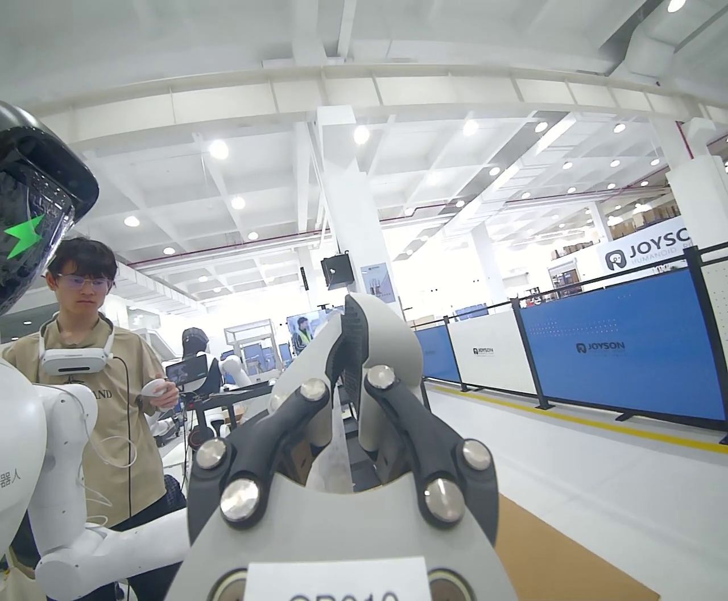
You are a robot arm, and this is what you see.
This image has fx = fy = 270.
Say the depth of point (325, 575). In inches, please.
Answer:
About 1.8 inches.
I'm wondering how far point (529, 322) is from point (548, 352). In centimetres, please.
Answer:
They're about 32.0 centimetres apart.
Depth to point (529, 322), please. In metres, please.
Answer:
I'd say 2.744 metres.
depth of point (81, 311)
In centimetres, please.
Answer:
Around 85.2 centimetres.
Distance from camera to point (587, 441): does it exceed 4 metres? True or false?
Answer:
False
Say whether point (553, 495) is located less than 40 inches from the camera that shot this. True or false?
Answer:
False
